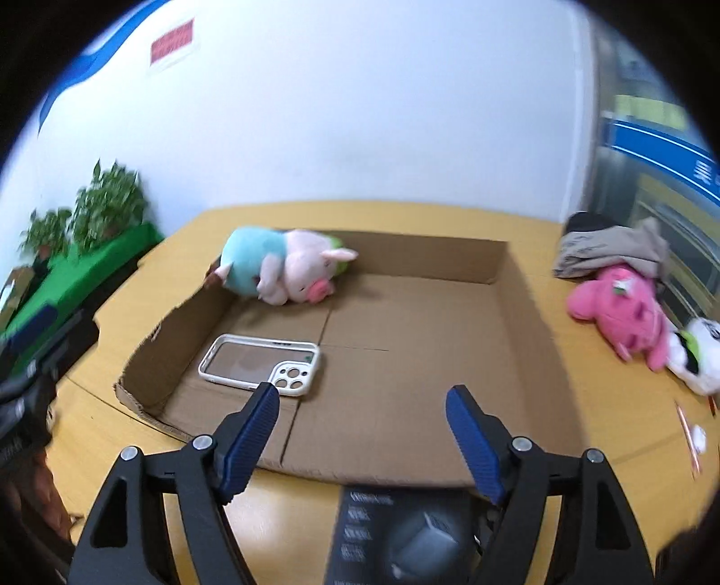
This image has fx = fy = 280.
Operator: How much distance separates the camera from the point at column 324, row 357? Reply in plain English.
Robot: From the lens, the point at column 324, row 357 is about 33.0 cm away.
Operator: In this picture, how far from the camera is the point at column 560, row 179? Reply in plain English.
Robot: The picture puts the point at column 560, row 179 at a depth of 66.9 cm.
Operator: Out of the dark box at column 401, row 536 and the point at column 184, row 330, which is closer in? Reply in plain English.
Robot: Of the point at column 184, row 330 and the dark box at column 401, row 536, the one nearer the lens is the dark box at column 401, row 536.
Operator: Say whether the teal-and-pink plush pig at column 288, row 270 is located less than 68 cm from the camera that shot this. Answer yes or no.
Robot: yes
Operator: Say the depth of the shallow cardboard tray at column 518, row 288. Reply in plain English.
Robot: By my estimate, the shallow cardboard tray at column 518, row 288 is 33.3 cm from the camera.
Operator: How far away does the point at column 245, row 254 sit from the point where this was shot? Reply in plain English.
Robot: The point at column 245, row 254 appears at a camera distance of 33.0 cm.
